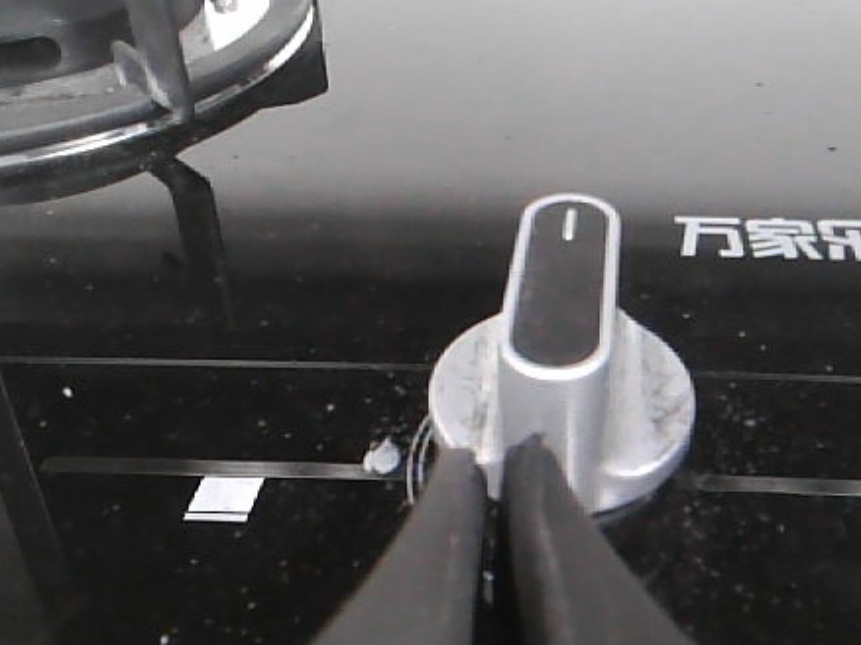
Q1. gripper has to go left to reach the silver stove knob at [565, 370]? Reply YES or NO.
A1. NO

Q2. What is the distance between the camera and the silver stove knob at [565, 370] (mm)?
A2. The camera is 131 mm from the silver stove knob at [565, 370].

